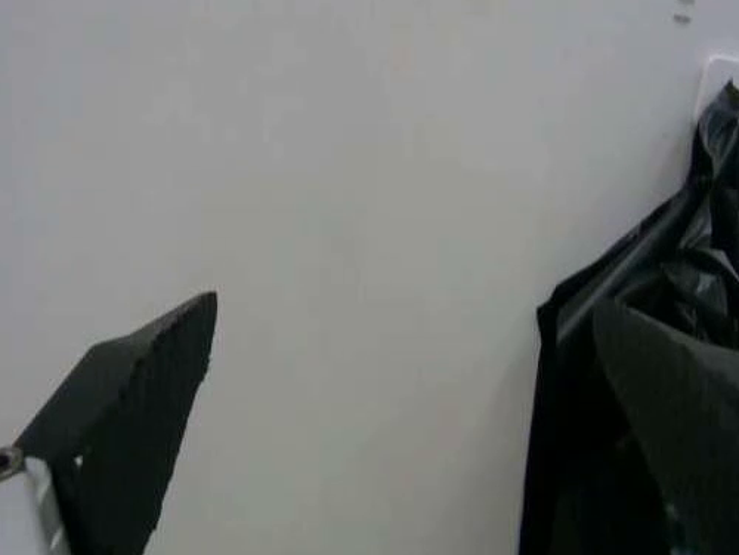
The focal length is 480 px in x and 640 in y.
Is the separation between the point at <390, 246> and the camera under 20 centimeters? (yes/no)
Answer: no
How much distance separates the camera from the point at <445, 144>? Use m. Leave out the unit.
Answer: 0.463
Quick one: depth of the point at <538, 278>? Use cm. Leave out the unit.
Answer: 47.8
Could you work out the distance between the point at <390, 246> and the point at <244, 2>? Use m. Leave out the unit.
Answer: 0.214
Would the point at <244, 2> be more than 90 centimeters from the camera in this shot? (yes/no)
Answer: no
